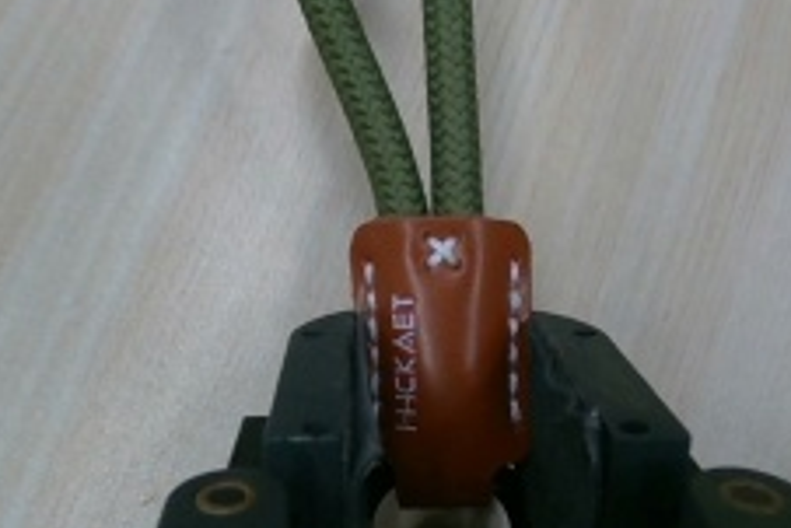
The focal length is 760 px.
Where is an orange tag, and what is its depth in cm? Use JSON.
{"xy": [439, 267], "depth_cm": 9.6}
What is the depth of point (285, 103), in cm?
13.0
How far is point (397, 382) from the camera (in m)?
0.098
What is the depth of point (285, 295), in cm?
12.4
